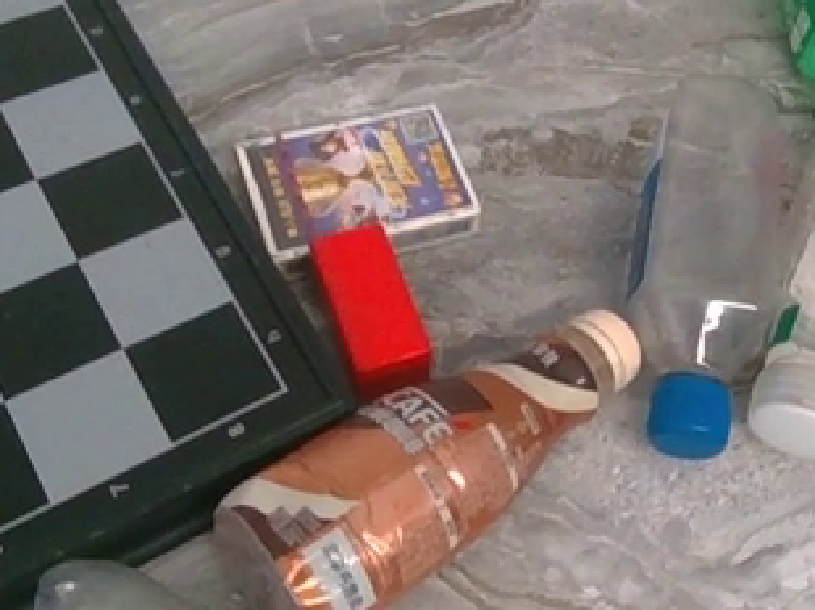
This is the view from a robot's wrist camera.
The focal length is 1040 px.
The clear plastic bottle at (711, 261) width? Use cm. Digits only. 5.9
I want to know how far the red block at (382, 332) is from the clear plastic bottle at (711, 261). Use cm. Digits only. 12.7
